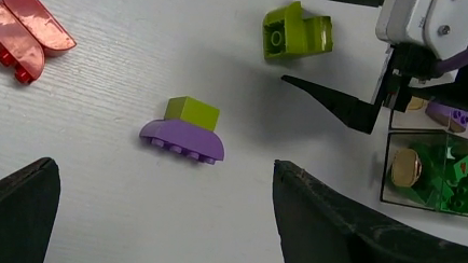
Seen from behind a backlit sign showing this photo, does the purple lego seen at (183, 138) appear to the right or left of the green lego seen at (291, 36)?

Right

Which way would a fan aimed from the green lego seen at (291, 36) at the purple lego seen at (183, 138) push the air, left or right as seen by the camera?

Left

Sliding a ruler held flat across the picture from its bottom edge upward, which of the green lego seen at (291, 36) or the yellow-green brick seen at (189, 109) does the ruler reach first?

The yellow-green brick

